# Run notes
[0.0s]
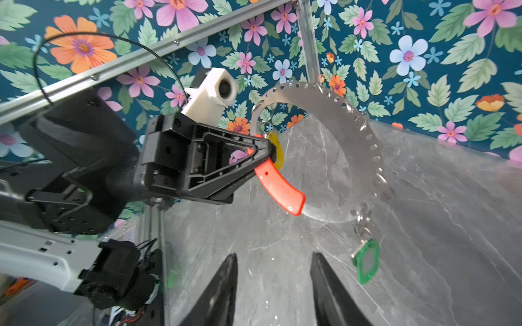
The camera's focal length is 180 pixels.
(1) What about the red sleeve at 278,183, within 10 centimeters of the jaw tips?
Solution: yes
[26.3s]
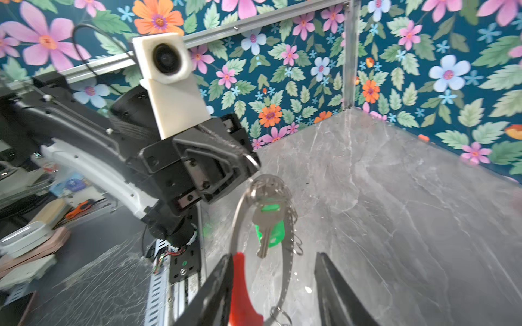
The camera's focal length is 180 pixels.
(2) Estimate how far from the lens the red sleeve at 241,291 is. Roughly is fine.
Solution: 8 centimeters
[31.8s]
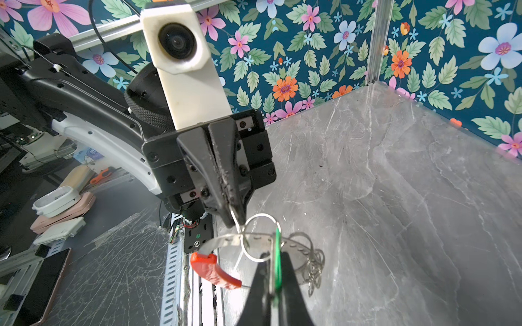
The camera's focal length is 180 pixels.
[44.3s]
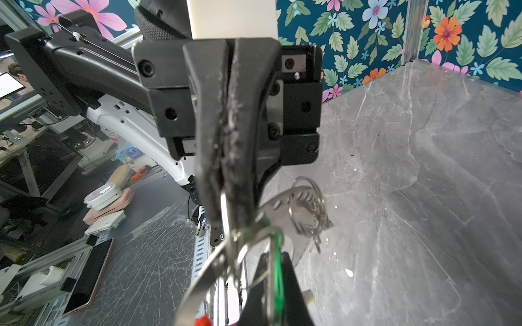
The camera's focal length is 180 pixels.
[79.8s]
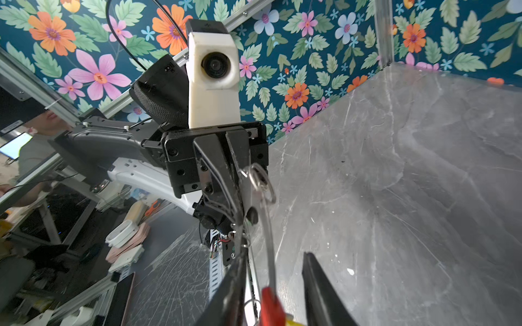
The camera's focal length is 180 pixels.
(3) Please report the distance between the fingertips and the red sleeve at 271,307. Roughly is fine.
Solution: 2 centimeters
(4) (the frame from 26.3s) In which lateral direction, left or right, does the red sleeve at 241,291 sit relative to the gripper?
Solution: left
